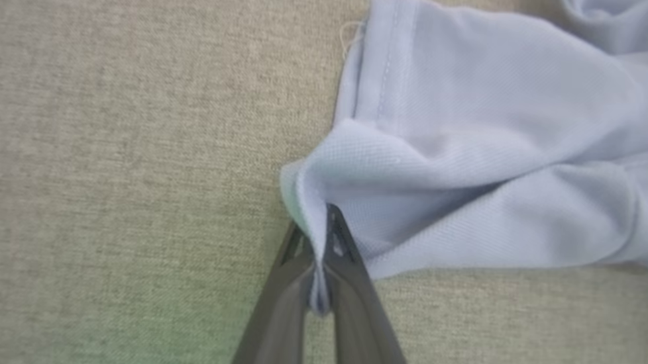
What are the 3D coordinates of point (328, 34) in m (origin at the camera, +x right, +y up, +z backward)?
(0.002, 0.058, -0.128)

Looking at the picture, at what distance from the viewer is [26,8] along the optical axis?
4.25 inches

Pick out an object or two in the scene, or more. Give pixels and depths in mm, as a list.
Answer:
- garment (479,165): 104 mm

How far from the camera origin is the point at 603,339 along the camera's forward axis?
0.396 ft

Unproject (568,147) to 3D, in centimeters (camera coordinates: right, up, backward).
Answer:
(7.9, 1.1, -10.7)

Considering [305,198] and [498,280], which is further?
[498,280]

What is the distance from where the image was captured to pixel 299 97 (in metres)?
0.118

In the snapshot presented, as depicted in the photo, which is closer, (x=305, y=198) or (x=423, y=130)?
(x=305, y=198)

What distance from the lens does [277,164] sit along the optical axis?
4.36 inches

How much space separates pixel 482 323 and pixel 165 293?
106 millimetres

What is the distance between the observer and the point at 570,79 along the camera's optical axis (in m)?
0.115

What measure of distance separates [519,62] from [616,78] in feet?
0.103

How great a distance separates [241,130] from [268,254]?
0.142 ft

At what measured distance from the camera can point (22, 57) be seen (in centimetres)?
10.3

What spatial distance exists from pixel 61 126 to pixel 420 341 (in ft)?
0.454

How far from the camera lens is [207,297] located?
97mm

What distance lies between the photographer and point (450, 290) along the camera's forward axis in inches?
4.43
